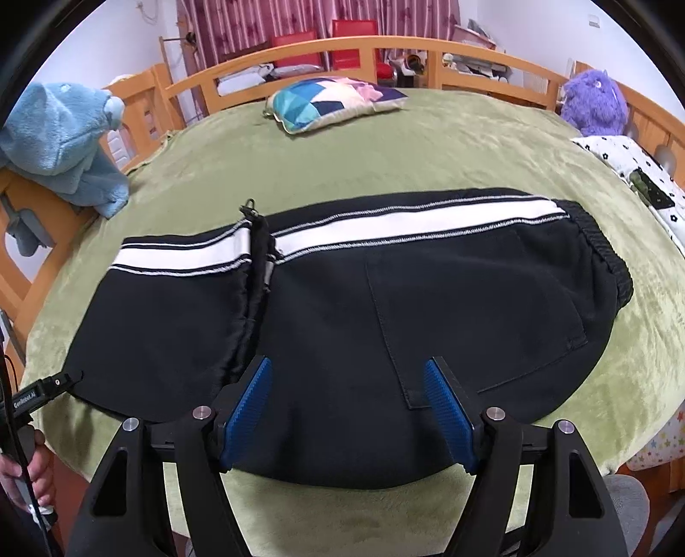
Q: Determine whether the point at [543, 121] is positioned farther from the camera than the point at [360, 133]. True or false?
A: True.
Q: Determine whether the point at [138, 167] is positioned farther from the camera than the point at [213, 161]. True or false?
A: True.
Q: Determine whether the point at [143, 348] is positioned farther from the camera than the point at [550, 202]. True or false?
A: False.
Q: Depth to the point at [277, 388], please. (in cm)
A: About 17.3 centimetres.
Q: How long would a straight line from the point at [543, 121] to the point at [550, 202] be (cm)?
A: About 93.7 centimetres.
